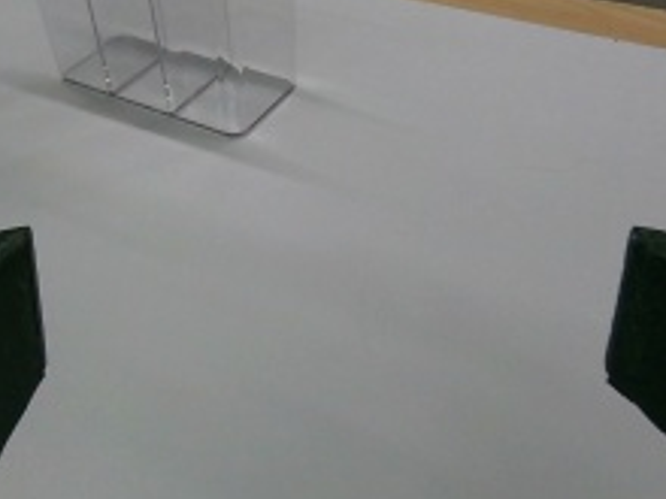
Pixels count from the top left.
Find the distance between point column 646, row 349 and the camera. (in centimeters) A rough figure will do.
10 centimeters
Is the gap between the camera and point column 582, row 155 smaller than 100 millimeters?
No
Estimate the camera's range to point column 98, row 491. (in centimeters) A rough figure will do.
19 centimeters
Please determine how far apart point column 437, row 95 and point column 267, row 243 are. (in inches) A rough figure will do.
5 inches
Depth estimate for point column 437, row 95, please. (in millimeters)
347 millimeters
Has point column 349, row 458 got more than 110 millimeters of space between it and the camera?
Yes
